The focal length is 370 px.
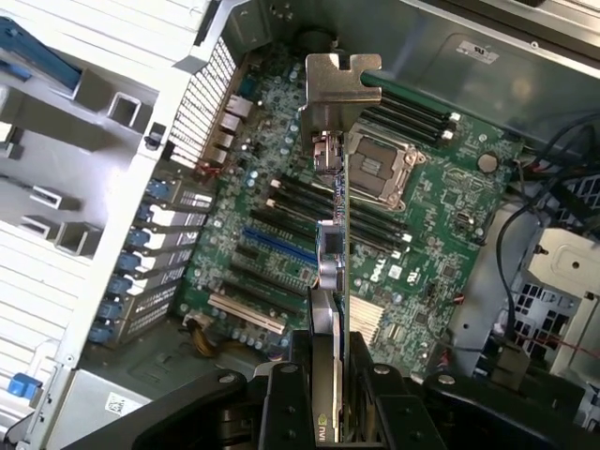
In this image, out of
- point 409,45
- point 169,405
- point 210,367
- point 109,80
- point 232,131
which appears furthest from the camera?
point 109,80

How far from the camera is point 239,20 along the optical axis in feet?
0.949

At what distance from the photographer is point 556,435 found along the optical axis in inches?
3.31

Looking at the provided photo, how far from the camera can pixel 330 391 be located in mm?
135

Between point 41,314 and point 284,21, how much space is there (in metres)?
0.422

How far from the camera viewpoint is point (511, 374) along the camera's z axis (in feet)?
1.052

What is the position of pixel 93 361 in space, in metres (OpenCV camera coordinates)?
(-0.155, 0.099, 0.274)

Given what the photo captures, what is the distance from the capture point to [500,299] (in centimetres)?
40.6

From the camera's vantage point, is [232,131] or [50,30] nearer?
[232,131]

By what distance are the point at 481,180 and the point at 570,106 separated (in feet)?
0.351

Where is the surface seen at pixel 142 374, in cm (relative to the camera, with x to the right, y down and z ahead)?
(-12.3, 11.3, 28.6)

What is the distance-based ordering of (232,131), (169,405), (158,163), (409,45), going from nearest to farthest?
(169,405) → (158,163) → (409,45) → (232,131)

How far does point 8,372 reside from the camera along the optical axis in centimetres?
43.0

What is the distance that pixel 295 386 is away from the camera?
0.329 feet

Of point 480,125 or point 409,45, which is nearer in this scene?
point 409,45

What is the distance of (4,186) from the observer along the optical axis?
16.66 inches

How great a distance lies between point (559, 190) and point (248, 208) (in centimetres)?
32.6

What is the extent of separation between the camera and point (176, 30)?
422 millimetres

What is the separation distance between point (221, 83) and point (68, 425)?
300 millimetres

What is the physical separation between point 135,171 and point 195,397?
199 millimetres

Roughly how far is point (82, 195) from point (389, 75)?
366 mm

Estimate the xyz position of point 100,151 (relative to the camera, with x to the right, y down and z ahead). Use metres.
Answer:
(-0.229, -0.089, 0.422)

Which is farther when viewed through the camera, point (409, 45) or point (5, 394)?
point (5, 394)
